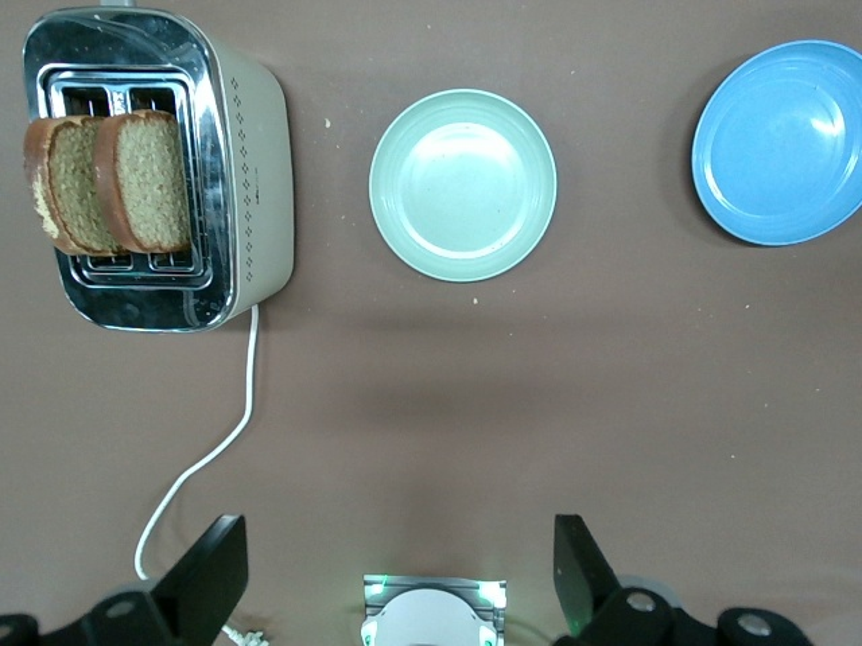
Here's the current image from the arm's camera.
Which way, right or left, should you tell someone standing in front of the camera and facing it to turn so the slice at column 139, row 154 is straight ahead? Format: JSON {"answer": "right"}
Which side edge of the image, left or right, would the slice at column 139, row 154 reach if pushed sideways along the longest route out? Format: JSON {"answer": "right"}
